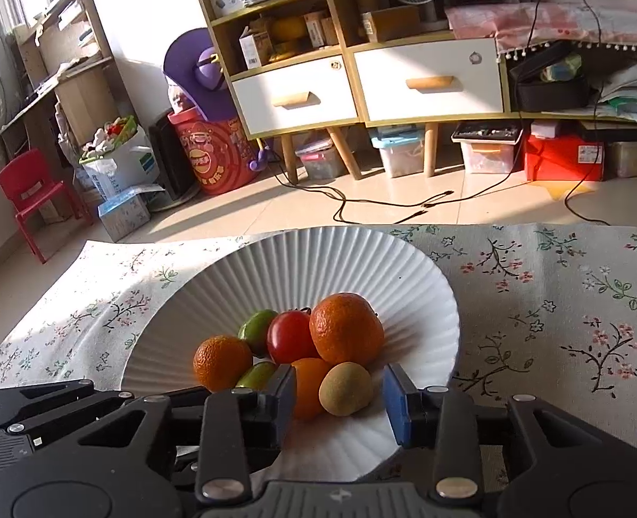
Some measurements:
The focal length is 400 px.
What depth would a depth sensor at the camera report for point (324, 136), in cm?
110.8 cm
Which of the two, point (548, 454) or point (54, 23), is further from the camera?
point (54, 23)
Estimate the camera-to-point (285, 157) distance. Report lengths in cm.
117.3 cm
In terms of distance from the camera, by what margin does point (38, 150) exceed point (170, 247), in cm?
111.5 cm
